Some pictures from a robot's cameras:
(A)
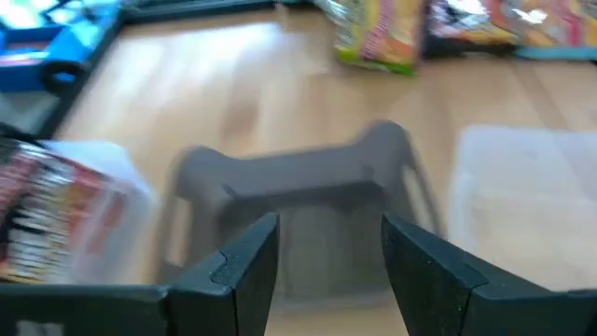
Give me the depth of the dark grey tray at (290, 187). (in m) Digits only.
0.32
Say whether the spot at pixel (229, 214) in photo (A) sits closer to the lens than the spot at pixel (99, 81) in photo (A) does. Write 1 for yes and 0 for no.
1
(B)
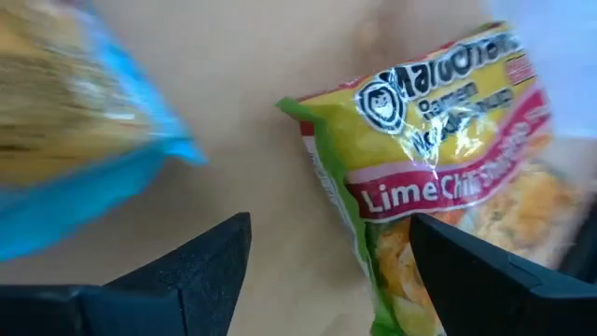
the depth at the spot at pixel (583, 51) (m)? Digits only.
0.22
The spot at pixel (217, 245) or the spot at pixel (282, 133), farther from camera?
spot at pixel (282, 133)
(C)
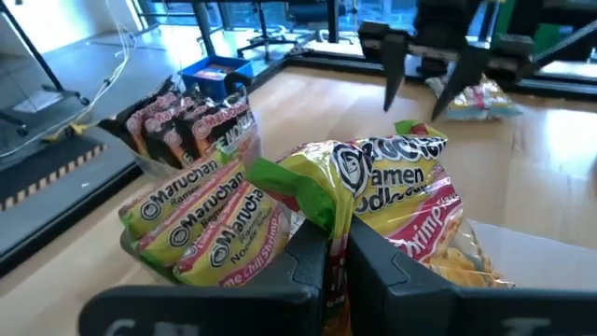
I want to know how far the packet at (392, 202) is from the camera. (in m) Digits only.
0.12
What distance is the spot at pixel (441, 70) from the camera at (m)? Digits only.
0.62
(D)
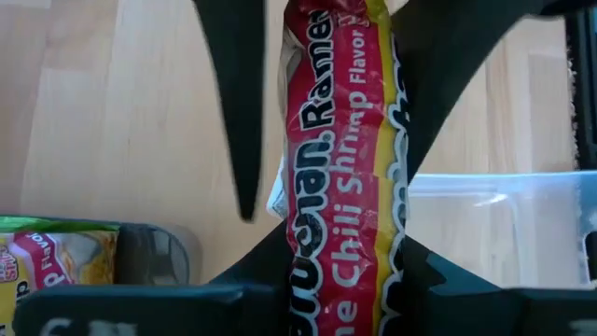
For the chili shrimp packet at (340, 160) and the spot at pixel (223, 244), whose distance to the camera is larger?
spot at pixel (223, 244)
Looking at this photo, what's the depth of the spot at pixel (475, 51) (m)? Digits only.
0.08
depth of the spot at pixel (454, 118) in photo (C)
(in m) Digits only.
0.53
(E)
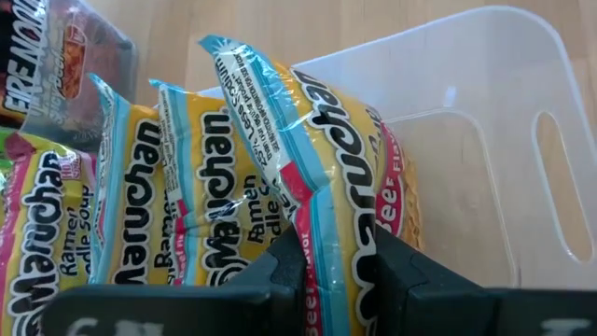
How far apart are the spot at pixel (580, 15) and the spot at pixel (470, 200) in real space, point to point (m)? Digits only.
0.12
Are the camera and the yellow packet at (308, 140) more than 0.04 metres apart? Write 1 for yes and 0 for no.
1
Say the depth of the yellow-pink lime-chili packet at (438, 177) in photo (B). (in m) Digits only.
0.12
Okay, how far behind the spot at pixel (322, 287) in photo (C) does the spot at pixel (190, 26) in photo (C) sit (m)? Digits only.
4.30
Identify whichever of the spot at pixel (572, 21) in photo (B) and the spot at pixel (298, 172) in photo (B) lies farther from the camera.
spot at pixel (572, 21) in photo (B)
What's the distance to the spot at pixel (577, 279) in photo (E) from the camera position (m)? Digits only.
0.15
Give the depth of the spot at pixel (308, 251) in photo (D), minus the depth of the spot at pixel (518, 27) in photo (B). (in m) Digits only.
-0.12
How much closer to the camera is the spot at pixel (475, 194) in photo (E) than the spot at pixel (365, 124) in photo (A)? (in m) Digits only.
0.19
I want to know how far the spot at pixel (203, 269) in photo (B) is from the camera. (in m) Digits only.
0.07
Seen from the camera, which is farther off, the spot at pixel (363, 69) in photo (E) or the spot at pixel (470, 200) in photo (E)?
spot at pixel (363, 69) in photo (E)
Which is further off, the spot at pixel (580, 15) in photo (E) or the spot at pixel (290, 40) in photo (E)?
spot at pixel (290, 40) in photo (E)
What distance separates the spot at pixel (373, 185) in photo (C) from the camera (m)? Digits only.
0.11
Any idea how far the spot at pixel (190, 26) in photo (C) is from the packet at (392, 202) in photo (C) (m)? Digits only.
5.02
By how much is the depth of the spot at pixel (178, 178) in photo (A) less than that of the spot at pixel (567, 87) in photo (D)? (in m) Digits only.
0.05
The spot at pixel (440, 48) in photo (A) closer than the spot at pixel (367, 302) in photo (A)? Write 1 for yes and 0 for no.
0
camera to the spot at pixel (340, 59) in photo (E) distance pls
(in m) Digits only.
0.22
